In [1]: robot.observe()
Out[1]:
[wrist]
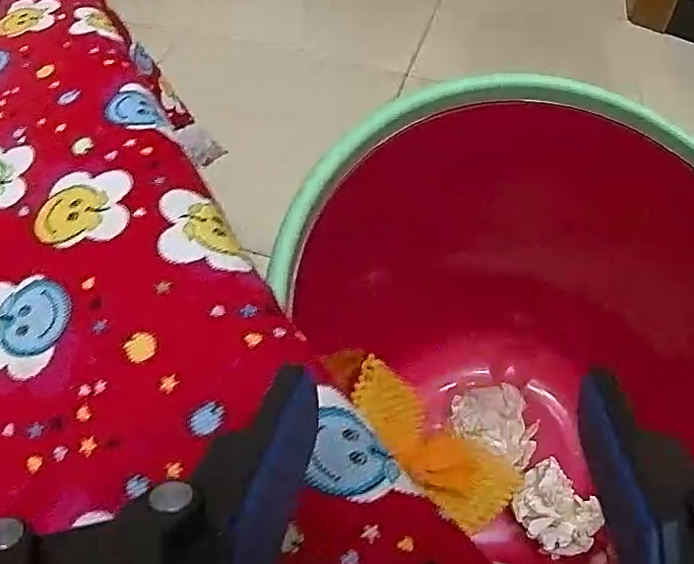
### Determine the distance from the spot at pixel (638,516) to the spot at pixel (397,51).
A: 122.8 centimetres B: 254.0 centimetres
A

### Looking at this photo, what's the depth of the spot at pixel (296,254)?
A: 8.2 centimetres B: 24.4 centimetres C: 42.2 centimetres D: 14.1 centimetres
B

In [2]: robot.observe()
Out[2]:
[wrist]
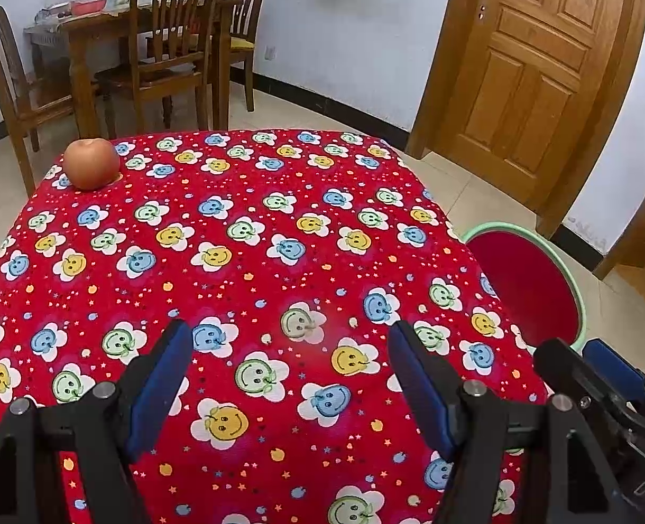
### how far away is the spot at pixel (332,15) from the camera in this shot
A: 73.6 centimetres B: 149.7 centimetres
B

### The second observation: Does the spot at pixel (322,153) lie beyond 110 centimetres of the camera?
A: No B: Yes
A

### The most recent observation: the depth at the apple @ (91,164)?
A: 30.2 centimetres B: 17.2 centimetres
A

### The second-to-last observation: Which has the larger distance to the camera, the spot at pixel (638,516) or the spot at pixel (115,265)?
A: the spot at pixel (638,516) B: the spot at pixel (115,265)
B

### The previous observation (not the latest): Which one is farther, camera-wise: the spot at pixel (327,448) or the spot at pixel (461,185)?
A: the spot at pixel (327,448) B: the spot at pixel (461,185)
B

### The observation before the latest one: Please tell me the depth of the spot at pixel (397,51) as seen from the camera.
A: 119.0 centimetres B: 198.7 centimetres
A

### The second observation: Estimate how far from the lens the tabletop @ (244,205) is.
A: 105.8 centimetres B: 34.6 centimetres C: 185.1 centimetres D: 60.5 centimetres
B

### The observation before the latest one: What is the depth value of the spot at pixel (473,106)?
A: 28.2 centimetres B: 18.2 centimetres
A

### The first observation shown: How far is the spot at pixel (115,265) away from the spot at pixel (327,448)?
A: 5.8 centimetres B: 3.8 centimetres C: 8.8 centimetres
C

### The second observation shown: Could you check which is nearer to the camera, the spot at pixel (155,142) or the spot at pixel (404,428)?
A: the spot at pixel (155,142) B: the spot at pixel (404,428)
B

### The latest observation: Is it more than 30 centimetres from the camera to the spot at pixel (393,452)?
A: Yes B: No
B

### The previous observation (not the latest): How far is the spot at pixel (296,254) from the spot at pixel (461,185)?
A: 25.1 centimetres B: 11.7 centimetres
B

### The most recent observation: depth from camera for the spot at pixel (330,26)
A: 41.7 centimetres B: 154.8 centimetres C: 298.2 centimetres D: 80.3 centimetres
B

